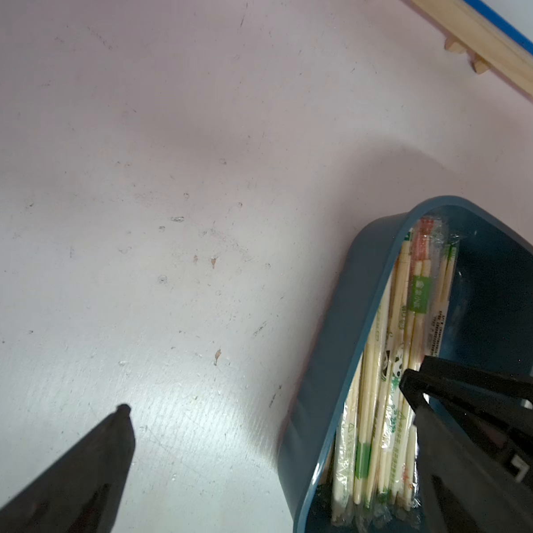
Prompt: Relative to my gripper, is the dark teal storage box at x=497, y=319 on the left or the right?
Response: right

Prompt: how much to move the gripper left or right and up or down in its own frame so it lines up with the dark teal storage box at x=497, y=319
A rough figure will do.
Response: right: 0.20 metres; down: 0.07 metres

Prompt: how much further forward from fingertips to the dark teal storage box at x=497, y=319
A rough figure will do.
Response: approx. 0.15 metres

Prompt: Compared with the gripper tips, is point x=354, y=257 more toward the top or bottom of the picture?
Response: top

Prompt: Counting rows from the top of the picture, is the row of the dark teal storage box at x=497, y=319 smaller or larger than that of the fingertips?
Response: smaller

